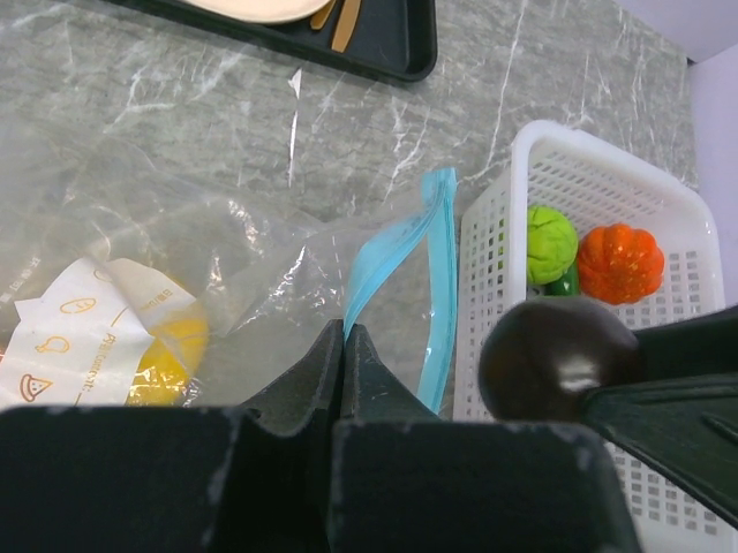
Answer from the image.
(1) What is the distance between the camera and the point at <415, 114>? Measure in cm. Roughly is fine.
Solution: Approx. 40 cm.
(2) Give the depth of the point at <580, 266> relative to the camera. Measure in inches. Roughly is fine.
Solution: Approx. 17 in.
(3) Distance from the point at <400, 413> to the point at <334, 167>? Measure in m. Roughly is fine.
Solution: Approx. 0.30 m.
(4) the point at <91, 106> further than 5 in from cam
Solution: Yes.
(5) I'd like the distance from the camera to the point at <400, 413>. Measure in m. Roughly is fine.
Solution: Approx. 0.08 m.
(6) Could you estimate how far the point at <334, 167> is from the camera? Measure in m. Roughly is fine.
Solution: Approx. 0.35 m.
